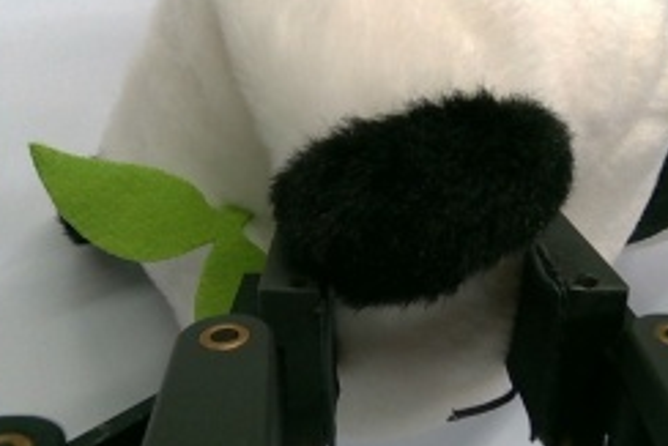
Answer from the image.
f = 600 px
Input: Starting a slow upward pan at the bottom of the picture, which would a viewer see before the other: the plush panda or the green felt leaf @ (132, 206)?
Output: the green felt leaf
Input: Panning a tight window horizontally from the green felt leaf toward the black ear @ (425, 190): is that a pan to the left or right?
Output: right
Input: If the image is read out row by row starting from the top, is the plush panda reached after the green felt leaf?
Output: no
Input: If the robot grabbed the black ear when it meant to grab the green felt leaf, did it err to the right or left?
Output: right
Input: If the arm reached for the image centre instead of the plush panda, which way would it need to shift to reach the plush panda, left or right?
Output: right
